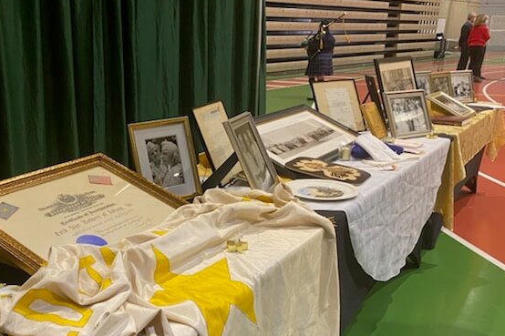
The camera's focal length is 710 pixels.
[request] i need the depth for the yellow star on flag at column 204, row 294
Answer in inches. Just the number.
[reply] 58.2
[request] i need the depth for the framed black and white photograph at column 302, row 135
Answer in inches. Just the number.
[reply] 103.9
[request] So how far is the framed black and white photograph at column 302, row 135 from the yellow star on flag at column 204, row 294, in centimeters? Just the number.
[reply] 130.4
